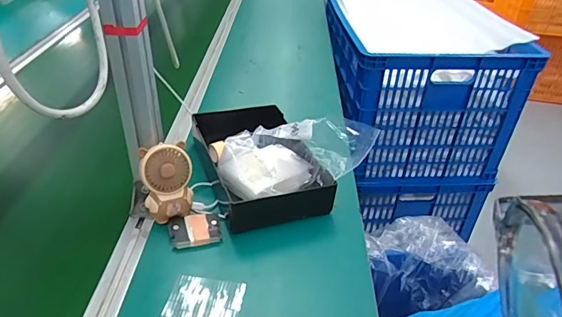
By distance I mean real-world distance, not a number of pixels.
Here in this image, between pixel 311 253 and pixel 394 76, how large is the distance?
24.99 inches

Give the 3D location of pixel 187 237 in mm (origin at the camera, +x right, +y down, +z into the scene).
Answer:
(-126, 106, 588)

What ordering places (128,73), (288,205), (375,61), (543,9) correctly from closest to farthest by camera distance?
(128,73)
(288,205)
(375,61)
(543,9)

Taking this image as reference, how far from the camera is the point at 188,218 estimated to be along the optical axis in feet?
2.004

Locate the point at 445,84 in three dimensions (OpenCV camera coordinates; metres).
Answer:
(0.419, -0.188, 1.112)

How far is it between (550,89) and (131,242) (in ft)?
8.660

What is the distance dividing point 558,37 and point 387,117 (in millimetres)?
1839

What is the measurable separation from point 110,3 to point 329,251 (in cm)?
42.2

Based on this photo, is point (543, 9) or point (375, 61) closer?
point (375, 61)

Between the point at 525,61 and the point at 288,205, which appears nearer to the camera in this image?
the point at 288,205

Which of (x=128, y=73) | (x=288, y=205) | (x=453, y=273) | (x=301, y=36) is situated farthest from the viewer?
(x=301, y=36)

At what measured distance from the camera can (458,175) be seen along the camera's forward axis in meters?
1.278

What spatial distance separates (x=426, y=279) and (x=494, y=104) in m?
0.601

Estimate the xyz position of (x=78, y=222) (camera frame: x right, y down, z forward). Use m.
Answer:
(-0.329, 0.103, 0.707)

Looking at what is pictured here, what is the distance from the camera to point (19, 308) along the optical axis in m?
0.651

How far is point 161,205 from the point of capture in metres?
0.595

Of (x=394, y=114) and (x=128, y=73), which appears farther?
(x=394, y=114)

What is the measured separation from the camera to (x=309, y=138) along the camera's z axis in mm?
688

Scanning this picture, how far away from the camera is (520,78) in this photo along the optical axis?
111.4 centimetres

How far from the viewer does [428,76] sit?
1091 mm

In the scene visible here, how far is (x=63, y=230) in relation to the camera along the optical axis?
0.698m

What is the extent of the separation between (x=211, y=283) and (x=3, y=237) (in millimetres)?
351

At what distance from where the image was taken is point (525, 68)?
1.089 metres
